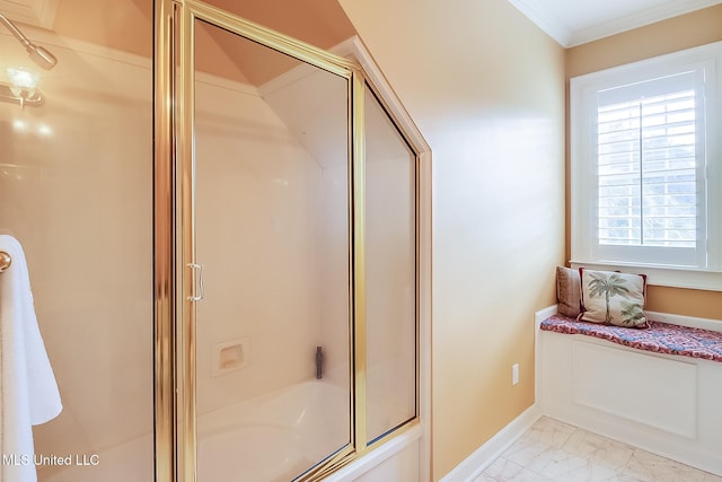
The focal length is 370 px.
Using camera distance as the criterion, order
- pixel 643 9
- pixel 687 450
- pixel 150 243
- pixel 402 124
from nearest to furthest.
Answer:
1. pixel 150 243
2. pixel 402 124
3. pixel 687 450
4. pixel 643 9

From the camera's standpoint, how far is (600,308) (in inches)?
97.7

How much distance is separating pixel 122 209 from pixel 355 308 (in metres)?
1.06

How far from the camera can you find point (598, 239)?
275cm

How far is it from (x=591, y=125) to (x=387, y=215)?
203 centimetres

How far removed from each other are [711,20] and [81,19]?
11.3 ft

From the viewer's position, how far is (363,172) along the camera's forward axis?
1.67 metres

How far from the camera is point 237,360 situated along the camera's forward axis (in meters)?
1.99

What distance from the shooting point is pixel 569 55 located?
113 inches

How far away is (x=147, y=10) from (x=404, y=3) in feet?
3.27

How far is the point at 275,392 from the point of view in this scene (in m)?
2.11

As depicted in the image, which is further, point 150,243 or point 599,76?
point 599,76

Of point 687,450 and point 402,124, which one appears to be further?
point 687,450

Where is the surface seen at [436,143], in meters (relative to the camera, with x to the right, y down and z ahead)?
(0.35, -0.46, 1.72)

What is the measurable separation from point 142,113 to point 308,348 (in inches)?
58.3

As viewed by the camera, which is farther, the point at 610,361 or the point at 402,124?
the point at 610,361

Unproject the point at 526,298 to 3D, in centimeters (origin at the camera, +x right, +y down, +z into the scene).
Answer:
(109, 38, 240)

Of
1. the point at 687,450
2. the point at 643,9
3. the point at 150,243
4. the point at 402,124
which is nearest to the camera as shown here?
the point at 150,243

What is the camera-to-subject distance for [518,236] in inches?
91.4

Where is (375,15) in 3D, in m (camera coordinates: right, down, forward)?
(0.06, -0.89, 1.45)

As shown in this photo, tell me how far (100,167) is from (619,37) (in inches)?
132

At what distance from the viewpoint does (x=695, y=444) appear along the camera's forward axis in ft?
6.51

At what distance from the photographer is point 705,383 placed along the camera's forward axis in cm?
196
